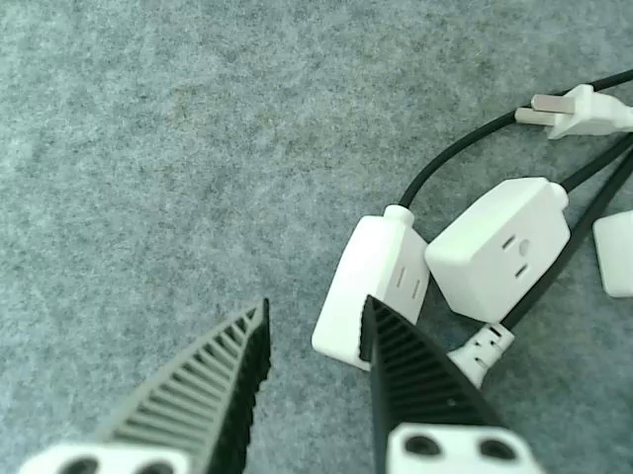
From where the picture was taken, the surface at (74, 302) is about 6.8 inches away.
The surface at (282, 276) has a depth from the camera of 6.9 inches.
The camera sees the surface at (302, 390) at a depth of 6.5 inches.
In the comparison between the surface at (477, 403) and the surface at (280, 373), the closer to the camera is the surface at (477, 403).
Relative to the camera, the surface at (16, 119) sits at a depth of 7.3 inches.
Going straight from the surface at (280, 373) to the surface at (477, 403) covers 3.8 inches.
Seen from the camera, the surface at (149, 338) lies at a depth of 6.7 inches.
